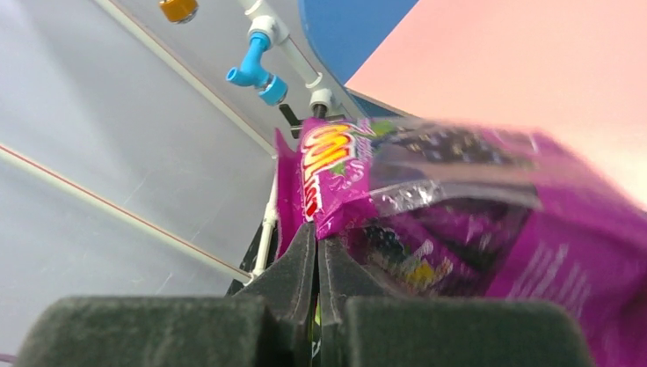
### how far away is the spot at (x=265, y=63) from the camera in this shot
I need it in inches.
30.1in

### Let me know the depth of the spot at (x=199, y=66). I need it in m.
0.898m

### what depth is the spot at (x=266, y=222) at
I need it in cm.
100.5cm

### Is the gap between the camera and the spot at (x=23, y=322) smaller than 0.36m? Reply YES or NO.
NO

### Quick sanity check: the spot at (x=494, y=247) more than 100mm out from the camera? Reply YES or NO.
YES

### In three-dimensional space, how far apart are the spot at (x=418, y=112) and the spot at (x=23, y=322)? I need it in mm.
841mm

